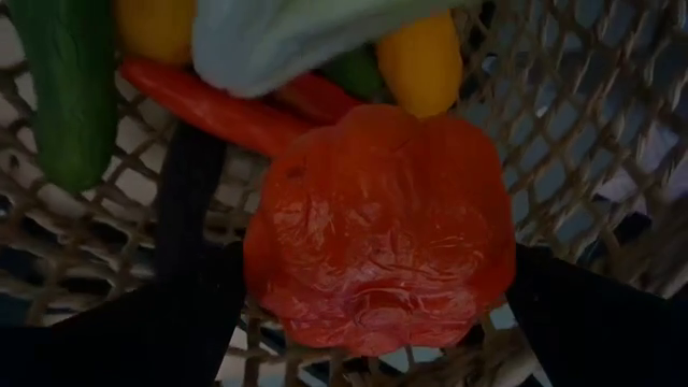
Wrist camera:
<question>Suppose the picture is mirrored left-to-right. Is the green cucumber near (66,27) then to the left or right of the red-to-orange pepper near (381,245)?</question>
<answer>right</answer>
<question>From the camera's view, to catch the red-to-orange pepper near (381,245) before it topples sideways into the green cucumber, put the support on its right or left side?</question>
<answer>left</answer>
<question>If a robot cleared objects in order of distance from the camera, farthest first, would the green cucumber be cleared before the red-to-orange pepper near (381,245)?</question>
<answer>yes</answer>
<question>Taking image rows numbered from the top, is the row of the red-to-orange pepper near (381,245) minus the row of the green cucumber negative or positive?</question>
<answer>positive</answer>
